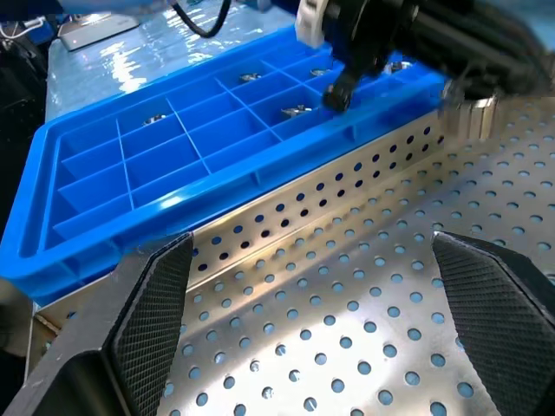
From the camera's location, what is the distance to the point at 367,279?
0.645ft

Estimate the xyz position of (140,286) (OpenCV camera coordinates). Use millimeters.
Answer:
(-28, 16, 70)

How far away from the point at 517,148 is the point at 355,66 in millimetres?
155

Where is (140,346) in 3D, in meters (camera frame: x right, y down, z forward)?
(-0.026, 0.027, 0.066)

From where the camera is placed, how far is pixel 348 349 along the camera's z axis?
169mm

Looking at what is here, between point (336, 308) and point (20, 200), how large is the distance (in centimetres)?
22.2

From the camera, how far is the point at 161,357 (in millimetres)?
75

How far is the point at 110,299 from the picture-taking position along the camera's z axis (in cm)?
6.6

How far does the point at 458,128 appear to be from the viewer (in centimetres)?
17.8

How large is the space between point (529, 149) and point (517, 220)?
2.90 inches

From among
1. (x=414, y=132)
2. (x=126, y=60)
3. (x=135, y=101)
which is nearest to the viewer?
(x=414, y=132)

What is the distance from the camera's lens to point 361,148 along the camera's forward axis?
8.83 inches

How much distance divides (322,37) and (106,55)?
76.6 cm

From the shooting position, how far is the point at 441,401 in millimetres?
143

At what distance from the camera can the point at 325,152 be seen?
8.71 inches

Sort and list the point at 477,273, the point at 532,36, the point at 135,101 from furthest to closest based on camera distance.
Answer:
the point at 135,101
the point at 532,36
the point at 477,273

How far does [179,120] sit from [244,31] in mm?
390

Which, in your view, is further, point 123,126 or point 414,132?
point 123,126

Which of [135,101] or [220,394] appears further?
[135,101]

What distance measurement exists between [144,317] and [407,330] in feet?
0.466

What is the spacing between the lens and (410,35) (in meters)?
0.155

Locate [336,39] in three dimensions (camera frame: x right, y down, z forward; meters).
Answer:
(0.029, -0.079, 0.160)
